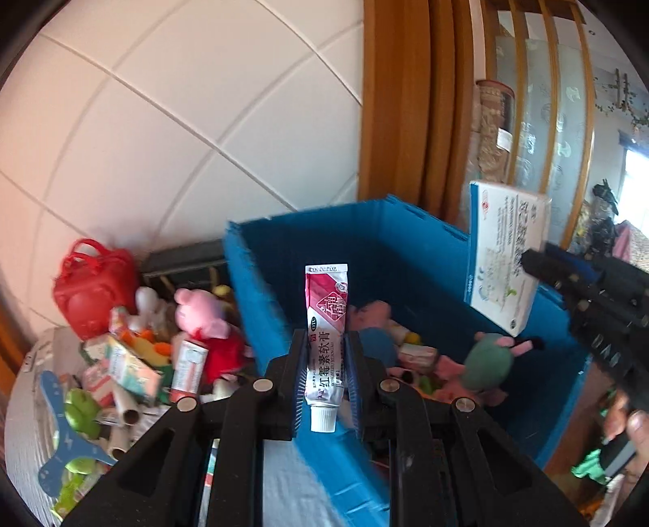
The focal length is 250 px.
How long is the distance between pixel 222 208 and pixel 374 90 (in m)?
0.558

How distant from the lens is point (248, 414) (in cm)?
6.2

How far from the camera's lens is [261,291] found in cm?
26.9

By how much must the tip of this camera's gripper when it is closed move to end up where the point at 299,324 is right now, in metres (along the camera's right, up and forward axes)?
(-0.061, -0.095, 0.502)

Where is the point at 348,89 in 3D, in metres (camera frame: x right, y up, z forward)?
(0.081, 0.581, 0.630)

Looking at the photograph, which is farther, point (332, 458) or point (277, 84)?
point (277, 84)

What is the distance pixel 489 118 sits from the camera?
748 mm

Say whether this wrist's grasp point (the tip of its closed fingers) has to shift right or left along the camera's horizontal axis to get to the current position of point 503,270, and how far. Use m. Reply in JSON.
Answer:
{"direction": "right", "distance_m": 0.140}

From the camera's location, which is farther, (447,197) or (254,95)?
(447,197)

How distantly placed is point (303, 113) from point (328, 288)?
2.251 feet

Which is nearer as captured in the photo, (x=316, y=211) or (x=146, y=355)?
(x=146, y=355)

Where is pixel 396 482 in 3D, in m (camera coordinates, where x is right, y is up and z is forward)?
(0.018, -0.053, 0.044)

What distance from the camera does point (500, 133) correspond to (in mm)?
754

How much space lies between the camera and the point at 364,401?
7.3 cm

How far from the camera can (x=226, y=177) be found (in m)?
0.626

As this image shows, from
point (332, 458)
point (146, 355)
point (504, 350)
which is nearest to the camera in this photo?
point (332, 458)

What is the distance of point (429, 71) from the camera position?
0.538 m

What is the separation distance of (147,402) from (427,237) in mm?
651

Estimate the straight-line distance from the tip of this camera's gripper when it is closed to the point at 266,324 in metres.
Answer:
0.125

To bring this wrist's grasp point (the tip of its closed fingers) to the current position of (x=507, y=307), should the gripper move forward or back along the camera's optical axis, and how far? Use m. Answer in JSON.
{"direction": "forward", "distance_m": 0.031}

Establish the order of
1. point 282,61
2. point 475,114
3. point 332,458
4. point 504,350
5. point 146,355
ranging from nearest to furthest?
point 332,458 < point 504,350 < point 146,355 < point 282,61 < point 475,114

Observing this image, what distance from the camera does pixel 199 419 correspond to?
0.199 feet

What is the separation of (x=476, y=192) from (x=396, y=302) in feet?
1.611

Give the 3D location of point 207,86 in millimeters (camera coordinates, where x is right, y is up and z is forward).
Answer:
(-300, 485, 460)

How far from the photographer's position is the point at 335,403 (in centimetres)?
11.0

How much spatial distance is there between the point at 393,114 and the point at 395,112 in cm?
1.2
